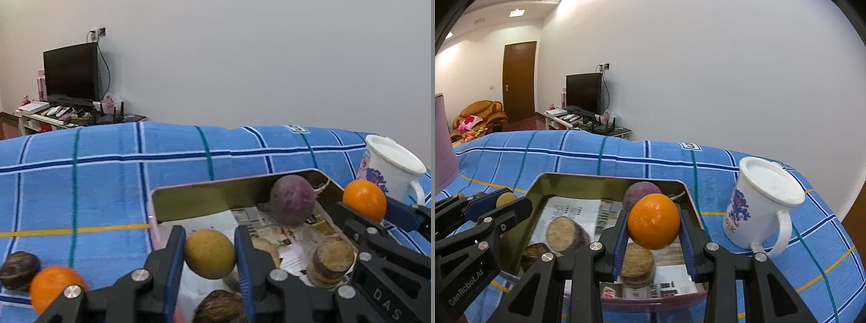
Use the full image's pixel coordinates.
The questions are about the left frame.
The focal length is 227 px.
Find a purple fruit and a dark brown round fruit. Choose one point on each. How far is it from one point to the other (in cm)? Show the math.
Purple fruit: at (292, 200), depth ≈ 20.6 cm
Dark brown round fruit: at (221, 317), depth ≈ 12.1 cm
Gap across the image ≈ 9.6 cm
Depth gap = 20.6 − 12.1 = 8.5 cm
Distance = √(gap across the image² + depth gap²) = √(9.6² + 8.5²) = 12.8 cm
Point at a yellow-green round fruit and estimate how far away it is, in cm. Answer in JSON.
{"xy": [210, 254], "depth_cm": 10.6}
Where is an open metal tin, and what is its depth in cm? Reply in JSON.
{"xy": [201, 191], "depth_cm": 21.1}
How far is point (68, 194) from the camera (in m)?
0.208
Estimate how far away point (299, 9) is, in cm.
81.8
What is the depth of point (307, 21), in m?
0.835
